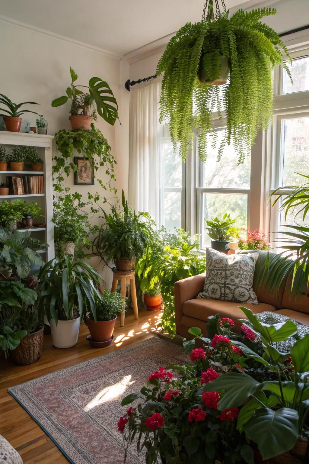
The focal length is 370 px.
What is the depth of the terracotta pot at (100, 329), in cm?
337.3
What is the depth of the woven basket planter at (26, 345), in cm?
309.2
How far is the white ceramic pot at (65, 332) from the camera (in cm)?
336.3
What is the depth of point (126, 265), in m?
3.951
